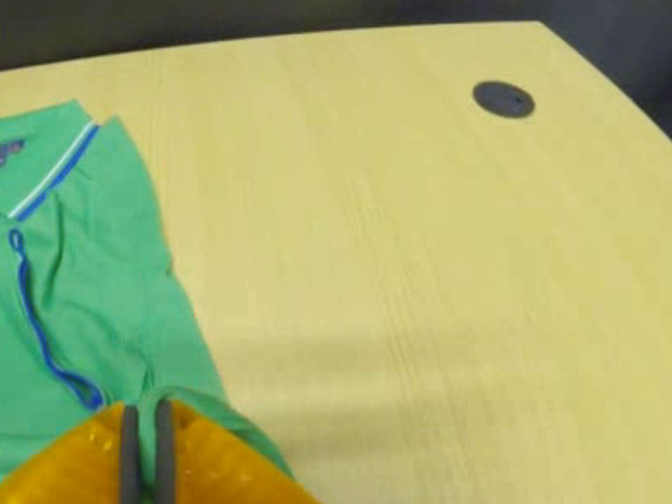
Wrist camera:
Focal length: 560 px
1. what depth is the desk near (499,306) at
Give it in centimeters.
about 30.3 cm
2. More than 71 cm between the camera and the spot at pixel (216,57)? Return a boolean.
false
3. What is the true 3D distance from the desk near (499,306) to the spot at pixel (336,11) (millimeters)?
about 351 mm
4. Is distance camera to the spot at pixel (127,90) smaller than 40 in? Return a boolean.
true
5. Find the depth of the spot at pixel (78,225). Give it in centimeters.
about 31.0 cm
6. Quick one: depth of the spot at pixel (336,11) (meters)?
about 0.483 m
